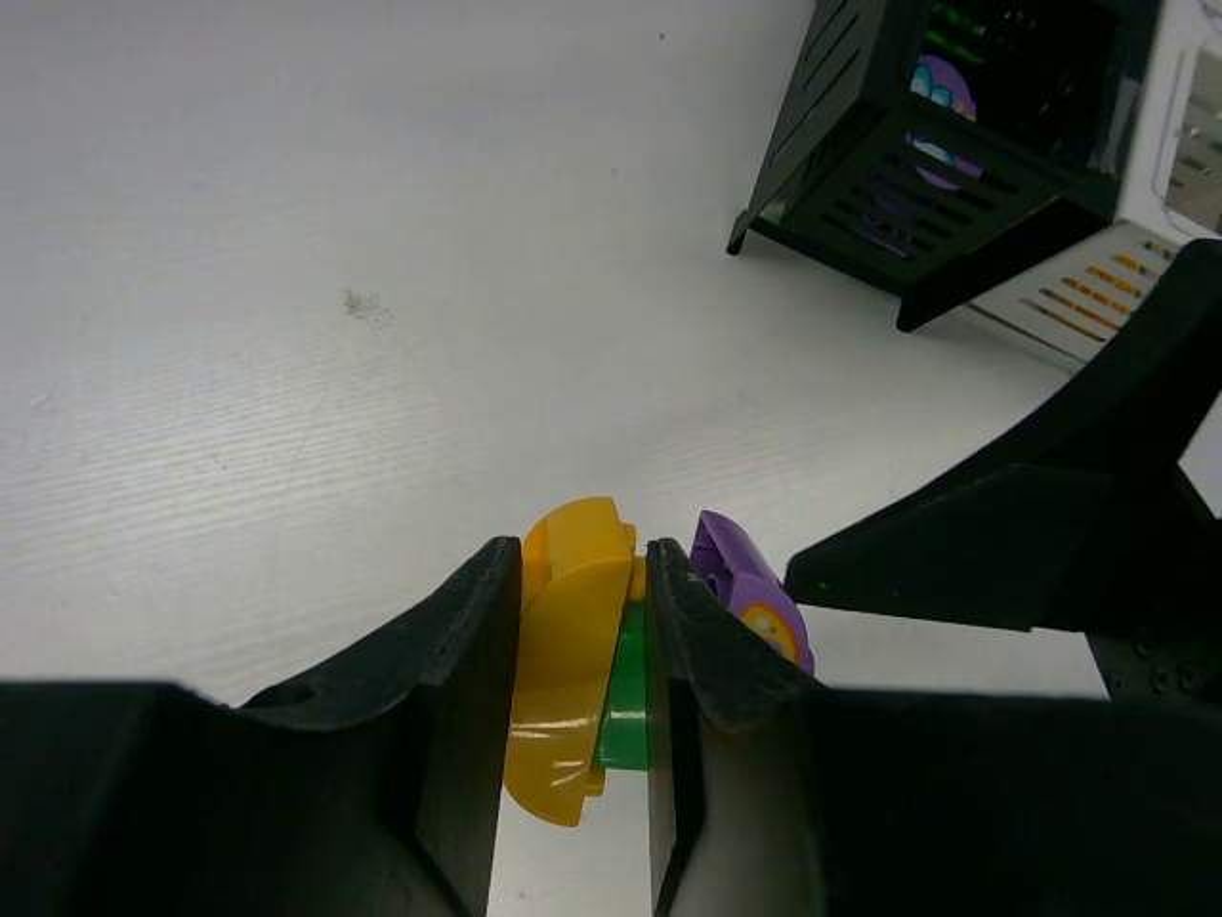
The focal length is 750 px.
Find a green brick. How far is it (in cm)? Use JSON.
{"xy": [627, 690], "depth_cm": 14.9}
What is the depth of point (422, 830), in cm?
7.0
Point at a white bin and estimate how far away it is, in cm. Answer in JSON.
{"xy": [1110, 289], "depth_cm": 32.1}
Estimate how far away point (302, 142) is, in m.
0.340
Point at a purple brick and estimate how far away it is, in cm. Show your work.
Location: (749, 593)
Opposite edges: (698, 525), (815, 664)
Size in pixels = sqrt((815 - 698)**2 + (664 - 525)**2) = 182 px
Real size ~ 3.8 cm
Depth = focal length * real size / size in pixels = 750 * 3.8 / 182 = 15.7 cm
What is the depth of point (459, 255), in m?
0.348
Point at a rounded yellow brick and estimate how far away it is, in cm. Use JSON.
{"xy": [571, 650], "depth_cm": 14.4}
